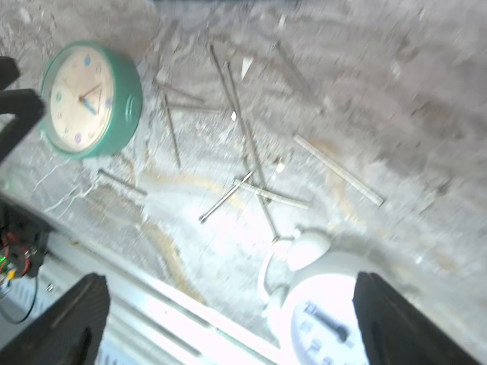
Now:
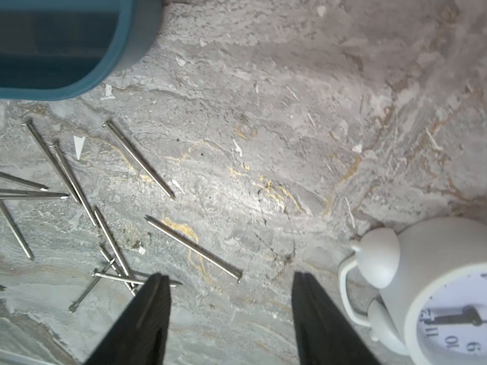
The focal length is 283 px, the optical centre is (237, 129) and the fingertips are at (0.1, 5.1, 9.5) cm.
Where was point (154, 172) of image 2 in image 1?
[309, 90]
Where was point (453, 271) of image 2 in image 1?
out of view
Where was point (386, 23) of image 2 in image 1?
out of view
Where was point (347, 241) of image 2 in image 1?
out of view
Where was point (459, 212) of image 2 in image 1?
out of view
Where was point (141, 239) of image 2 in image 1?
[282, 155]
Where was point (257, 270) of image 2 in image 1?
[402, 200]
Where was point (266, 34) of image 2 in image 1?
out of view
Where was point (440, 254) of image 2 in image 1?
out of view
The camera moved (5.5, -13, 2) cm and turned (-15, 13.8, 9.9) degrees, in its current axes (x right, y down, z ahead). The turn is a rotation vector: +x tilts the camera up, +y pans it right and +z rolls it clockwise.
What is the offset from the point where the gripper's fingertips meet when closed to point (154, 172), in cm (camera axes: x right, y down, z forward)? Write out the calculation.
Match in image 1: (309, 90)
Lens distortion: small
Corrected for the turn = (309, 90) rotated by (15, -13.8, -9.9) degrees = (227, 5)
Shift in y = 5 − 172 = -167 px
Pixels from centre = 5 − 129 = -124 px
Depth = (focal length × move down − pixels from centre × move ahead) / shift = (283 × (-13) − (-124) × 2) / (-167) = (-3679 − (-248)) / (-167) = -3431 / (-167) = 20.5 cm
Right of the camera ≈ -6.0 cm
Down from the camera ≈ 2.9 cm
From the fingertips = (right, down, depth) − fingertips = (-6.0, 2.9, 20.5) − (0.1, 5.1, 9.5) = (-6.1, -2.2, 11.0) cm
Is that point where the fingertips would close? no
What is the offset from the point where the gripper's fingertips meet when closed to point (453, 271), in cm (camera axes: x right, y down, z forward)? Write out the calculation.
Match in image 1: out of view, so can't triangulate
Estimated depth ≈ 15.2 cm
Right of the camera ≈ 11.6 cm
Down from the camera ≈ 7.2 cm
From the fingertips = (right, down, depth) − fingertips = (11.6, 7.2, 15.2) − (0.1, 5.1, 9.5) = (11.5, 2.1, 5.7) cm
Is that point where the fingertips would close? no
